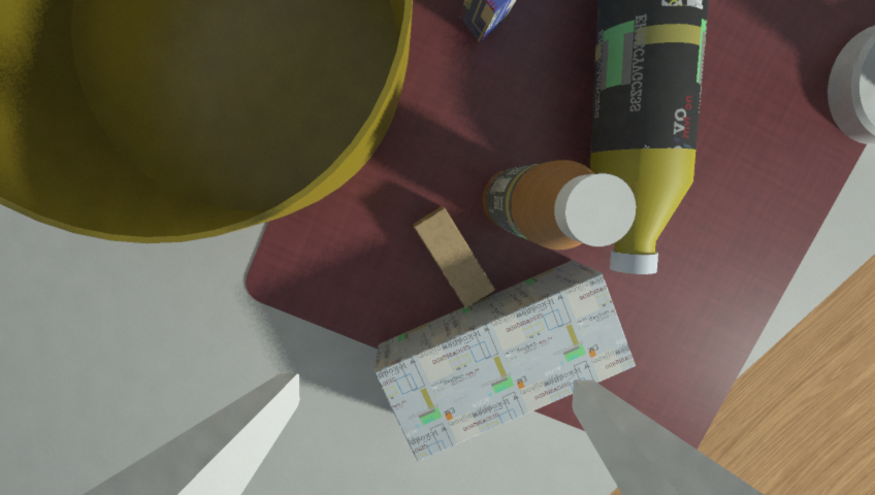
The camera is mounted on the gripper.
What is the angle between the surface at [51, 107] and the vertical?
4°
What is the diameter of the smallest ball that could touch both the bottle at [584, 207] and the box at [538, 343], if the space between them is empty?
3.9 centimeters
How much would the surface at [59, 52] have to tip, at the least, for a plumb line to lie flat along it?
5°
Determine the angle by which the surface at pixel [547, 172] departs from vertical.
20°
